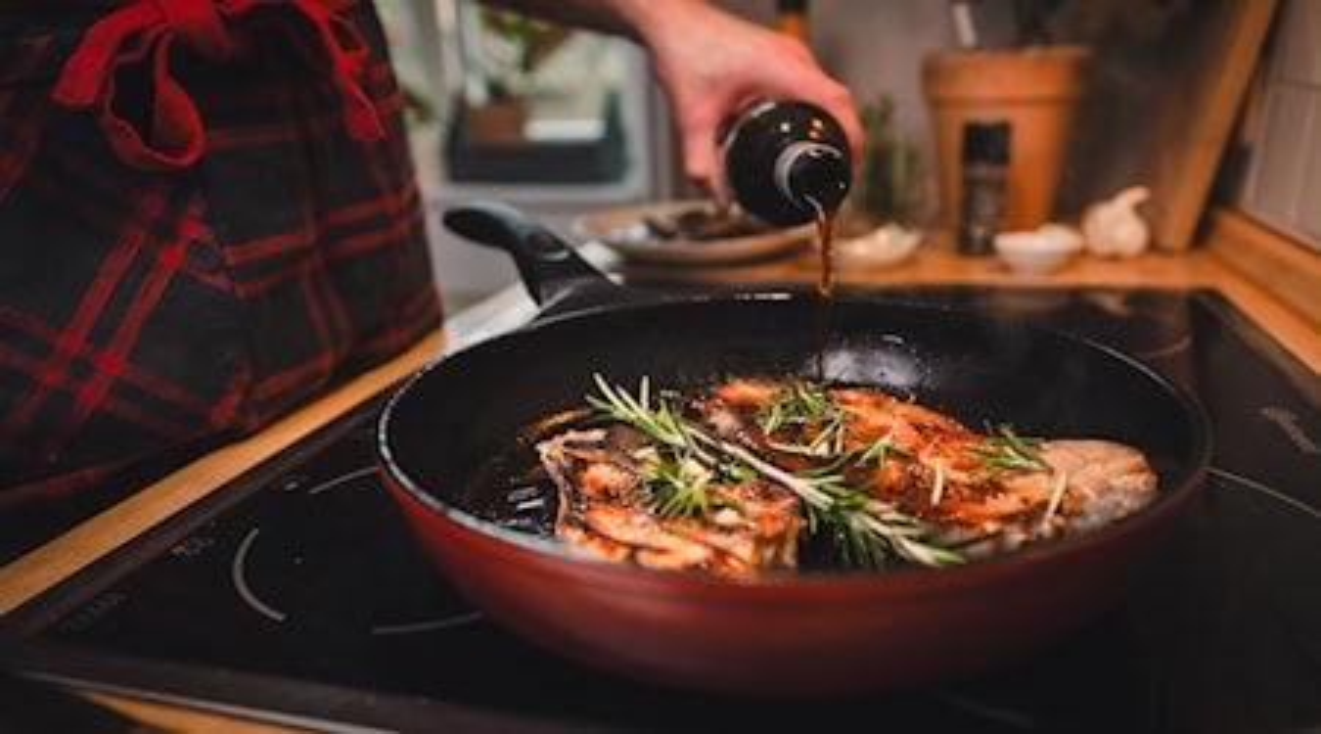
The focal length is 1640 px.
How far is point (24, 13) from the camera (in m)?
0.63
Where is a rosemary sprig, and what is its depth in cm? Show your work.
Location: (814, 488)
Opposite edges: (597, 386), (958, 562)
Size in pixels = √((958 - 597)² + (562 - 386)²) = 402 px
True size ≈ 14.3 cm
Distance = focal length × true size / size in pixels = 1640 × 14.3 / 402 = 58.3 cm
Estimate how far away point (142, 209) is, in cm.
65.4
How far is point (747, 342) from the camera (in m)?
0.74
